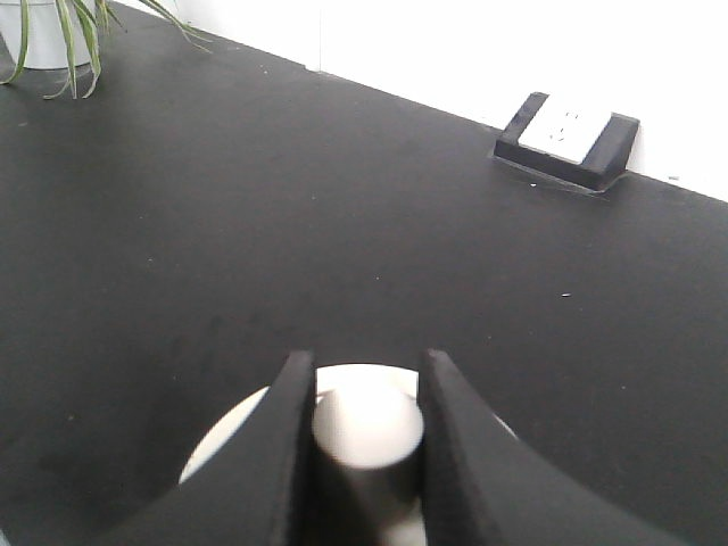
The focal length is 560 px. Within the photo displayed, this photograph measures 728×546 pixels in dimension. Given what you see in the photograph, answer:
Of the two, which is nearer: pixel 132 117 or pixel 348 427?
pixel 348 427

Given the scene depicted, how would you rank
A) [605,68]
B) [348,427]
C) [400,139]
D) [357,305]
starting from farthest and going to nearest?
[400,139] → [605,68] → [357,305] → [348,427]

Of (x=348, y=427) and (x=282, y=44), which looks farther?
(x=282, y=44)

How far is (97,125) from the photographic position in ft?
2.594

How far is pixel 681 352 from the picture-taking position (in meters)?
0.460

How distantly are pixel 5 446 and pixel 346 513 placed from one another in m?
0.357

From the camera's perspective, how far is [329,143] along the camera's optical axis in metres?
0.773

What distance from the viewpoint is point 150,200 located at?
630 millimetres

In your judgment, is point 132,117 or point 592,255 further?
point 132,117

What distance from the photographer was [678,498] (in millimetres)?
352

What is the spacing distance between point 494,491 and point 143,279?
1.610ft

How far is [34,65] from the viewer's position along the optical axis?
3.087ft

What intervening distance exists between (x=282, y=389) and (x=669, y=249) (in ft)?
1.938

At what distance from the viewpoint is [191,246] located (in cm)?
55.8

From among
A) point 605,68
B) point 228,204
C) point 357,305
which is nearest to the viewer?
point 357,305

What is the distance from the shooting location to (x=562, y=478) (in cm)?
7.6

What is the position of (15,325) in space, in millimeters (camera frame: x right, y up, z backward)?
(-282, -58, -456)

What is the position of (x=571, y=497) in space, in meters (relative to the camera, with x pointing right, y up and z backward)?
(0.026, -0.030, -0.070)

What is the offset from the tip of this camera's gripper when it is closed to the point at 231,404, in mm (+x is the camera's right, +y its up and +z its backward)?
(-94, -76, -278)

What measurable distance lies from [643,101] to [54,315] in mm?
683

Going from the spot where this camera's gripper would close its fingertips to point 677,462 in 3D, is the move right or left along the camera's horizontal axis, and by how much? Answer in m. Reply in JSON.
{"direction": "right", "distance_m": 0.208}

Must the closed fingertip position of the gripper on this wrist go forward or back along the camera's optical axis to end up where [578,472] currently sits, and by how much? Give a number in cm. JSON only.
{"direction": "forward", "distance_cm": 24.4}

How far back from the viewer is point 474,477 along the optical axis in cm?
7.5

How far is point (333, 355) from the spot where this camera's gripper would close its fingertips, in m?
0.326

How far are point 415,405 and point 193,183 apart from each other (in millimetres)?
599

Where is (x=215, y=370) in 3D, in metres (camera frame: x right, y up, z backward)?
(-0.112, -0.087, -0.423)

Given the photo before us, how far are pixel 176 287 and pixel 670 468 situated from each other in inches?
16.07
